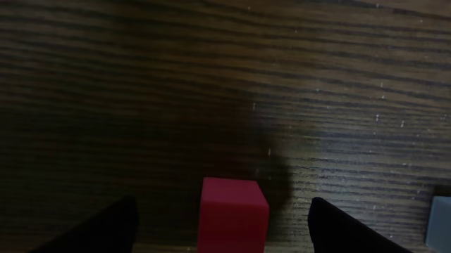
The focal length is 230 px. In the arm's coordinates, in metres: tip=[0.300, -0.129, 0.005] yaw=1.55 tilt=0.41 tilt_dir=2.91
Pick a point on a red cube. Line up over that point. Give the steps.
Red cube: pixel (232, 224)
Where the gripper would land: (221, 211)
Gap right in the picture ~ 0.004 m
Gap up in the picture ~ 0.000 m
Picture right, in the arm's axes = (cos(yaw), sin(yaw)) = (cos(1.55), sin(1.55)) = (0.021, 1.000)
Picture up, in the arm's axes = (-sin(yaw), cos(yaw)) = (-1.000, 0.021)
Move = gap right * picture right + gap up * picture up = 0.004 * (0.021, 1.000) + 0.000 * (-1.000, 0.021) = (0.000, 0.004) m
New position = tip + move = (0.300, -0.129) + (0.000, 0.004) = (0.300, -0.125) m
Distance to move = sqrt(0.000**2 + 0.004**2) = 0.004 m
Already lined up (within 0.02 m)? 0.004 < 0.02, so yes
